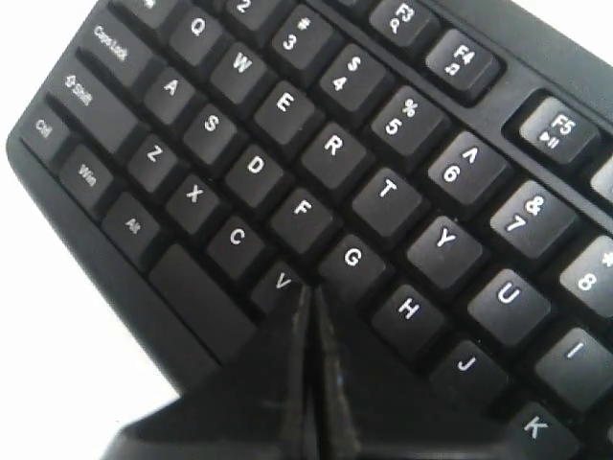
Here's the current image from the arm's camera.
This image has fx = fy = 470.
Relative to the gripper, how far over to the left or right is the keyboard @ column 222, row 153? The lateral shift required before the jaws line up with the keyboard @ column 222, row 153 is 0.026 m to the left.
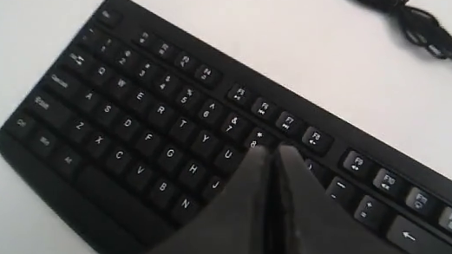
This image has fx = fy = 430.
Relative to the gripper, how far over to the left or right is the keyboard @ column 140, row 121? The lateral shift required before the jaws line up with the keyboard @ column 140, row 121 is 0.084 m to the left.
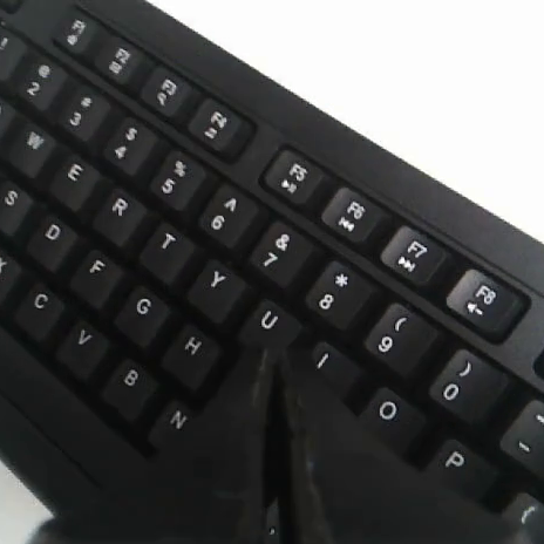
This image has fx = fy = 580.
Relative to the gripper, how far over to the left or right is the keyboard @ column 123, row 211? The lateral shift required before the jaws line up with the keyboard @ column 123, row 211 is 0.044 m to the left.
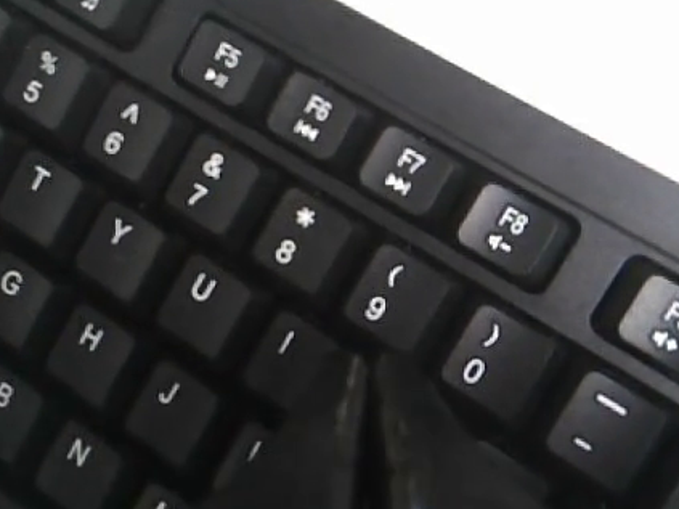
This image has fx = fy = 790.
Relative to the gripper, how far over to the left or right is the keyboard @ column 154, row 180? The lateral shift required before the jaws line up with the keyboard @ column 154, row 180 is 0.038 m to the left.
